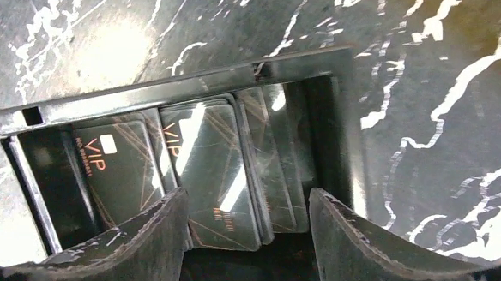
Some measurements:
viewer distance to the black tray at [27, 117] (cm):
13
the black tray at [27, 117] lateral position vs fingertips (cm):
8 left
